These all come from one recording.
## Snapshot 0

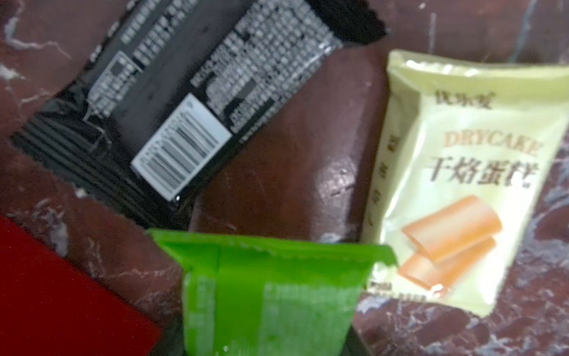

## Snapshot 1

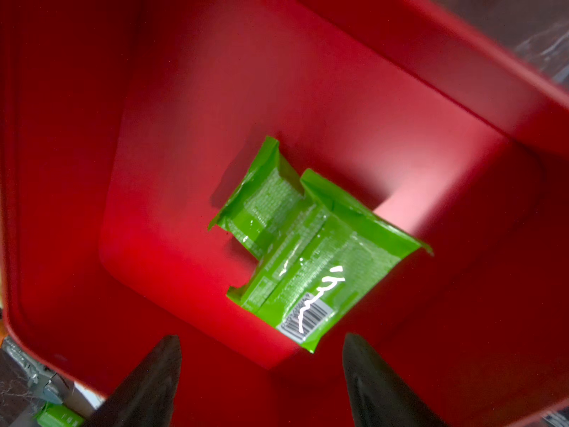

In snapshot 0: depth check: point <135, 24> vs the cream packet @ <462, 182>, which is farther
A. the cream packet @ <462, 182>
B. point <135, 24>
A.
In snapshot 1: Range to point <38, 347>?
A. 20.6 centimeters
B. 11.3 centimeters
B.
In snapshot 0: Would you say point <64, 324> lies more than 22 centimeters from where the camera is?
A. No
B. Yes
A.
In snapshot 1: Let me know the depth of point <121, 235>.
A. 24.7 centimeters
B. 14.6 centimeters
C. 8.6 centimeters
B.
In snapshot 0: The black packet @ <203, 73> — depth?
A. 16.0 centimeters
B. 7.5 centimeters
B.
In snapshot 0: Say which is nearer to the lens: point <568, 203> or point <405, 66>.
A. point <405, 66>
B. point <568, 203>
A.
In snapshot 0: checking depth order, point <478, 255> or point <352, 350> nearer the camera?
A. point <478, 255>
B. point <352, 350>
B.
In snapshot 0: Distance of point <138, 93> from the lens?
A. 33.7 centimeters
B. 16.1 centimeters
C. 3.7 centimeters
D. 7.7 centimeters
D.
